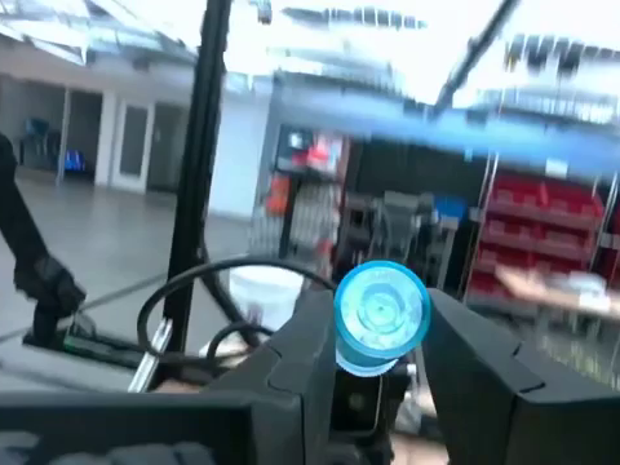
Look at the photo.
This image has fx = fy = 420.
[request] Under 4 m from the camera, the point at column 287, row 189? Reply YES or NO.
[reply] YES
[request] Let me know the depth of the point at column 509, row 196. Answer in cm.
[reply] roughly 373.4 cm
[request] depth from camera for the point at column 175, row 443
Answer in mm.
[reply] roughly 36 mm
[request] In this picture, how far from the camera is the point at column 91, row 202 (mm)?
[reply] roughly 5384 mm
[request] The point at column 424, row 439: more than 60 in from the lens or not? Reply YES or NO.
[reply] NO
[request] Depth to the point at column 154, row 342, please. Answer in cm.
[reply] roughly 69.7 cm
